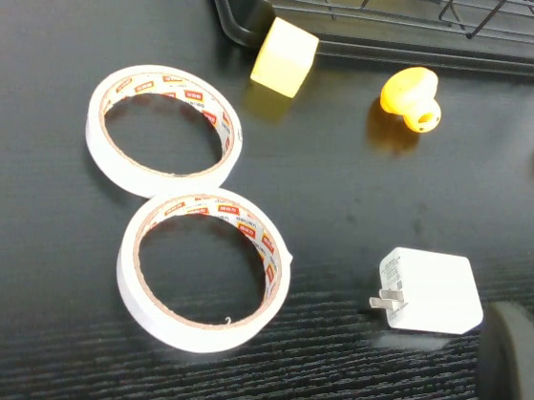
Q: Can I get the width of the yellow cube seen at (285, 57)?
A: approximately 4.0 cm
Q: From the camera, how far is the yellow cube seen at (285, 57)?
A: approximately 43.6 cm
